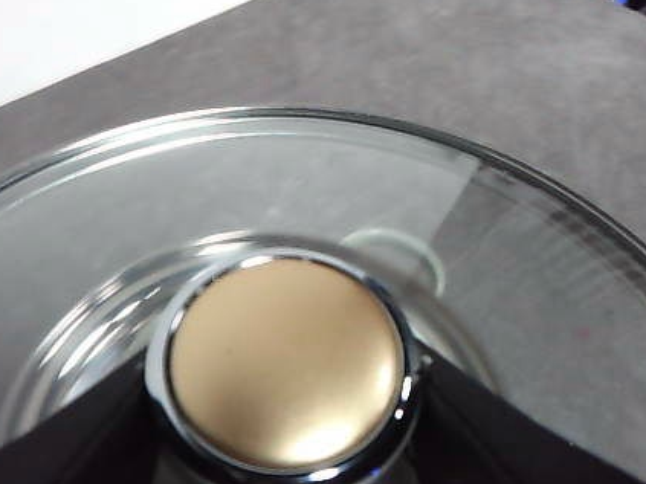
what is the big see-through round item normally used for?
Covering a pot or pan

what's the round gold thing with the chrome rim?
It's the knob of a clear lid.

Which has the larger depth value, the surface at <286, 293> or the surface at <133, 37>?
The surface at <133, 37> lies farther out.

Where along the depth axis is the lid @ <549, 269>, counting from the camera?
I'd estimate 229 millimeters.

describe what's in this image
A close-up of a clear lid with a shiny gold-topped knob, held over a mottled grey surface with dark gripper parts at the bottom edge.

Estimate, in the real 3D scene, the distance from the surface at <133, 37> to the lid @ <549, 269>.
My estimate is 641 millimeters.

